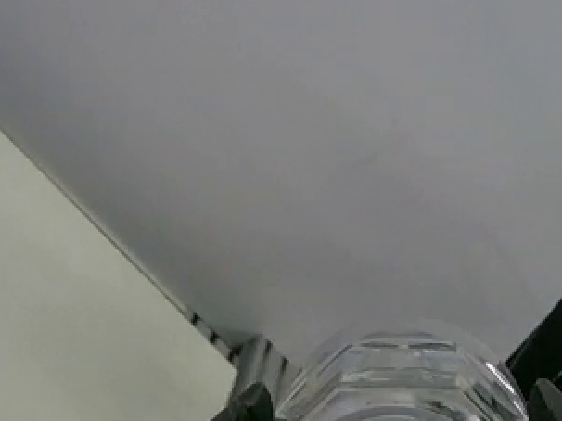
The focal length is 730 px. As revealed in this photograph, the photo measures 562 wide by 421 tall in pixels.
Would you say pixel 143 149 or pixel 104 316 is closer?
pixel 104 316

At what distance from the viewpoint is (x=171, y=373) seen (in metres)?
0.698

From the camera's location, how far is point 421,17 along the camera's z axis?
65.6 cm

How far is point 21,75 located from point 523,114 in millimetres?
471

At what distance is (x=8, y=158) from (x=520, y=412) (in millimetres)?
628

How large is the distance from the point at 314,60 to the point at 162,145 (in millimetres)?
176

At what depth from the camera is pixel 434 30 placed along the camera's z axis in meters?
0.658

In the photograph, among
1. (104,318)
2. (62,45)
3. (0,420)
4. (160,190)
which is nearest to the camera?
(0,420)

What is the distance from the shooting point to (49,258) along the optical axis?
65.5 cm

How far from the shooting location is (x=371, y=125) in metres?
0.711

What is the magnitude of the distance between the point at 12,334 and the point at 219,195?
0.264 metres

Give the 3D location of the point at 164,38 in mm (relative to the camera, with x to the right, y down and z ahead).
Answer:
(-102, -153, 708)

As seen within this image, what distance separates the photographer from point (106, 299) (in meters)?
0.684

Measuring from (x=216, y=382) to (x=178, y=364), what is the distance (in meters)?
0.052

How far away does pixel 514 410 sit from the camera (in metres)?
0.127

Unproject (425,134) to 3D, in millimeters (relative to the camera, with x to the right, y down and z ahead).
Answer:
(140, -73, 705)

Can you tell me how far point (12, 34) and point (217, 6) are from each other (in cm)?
19.1

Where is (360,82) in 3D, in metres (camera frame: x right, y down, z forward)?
(0.076, -0.118, 0.693)

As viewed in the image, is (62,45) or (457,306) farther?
(457,306)

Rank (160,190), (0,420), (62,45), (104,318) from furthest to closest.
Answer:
(160,190) → (62,45) → (104,318) → (0,420)

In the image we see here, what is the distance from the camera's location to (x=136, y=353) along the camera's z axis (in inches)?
26.61

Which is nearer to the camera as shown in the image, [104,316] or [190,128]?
[104,316]

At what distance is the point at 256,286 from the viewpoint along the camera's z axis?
82.1cm
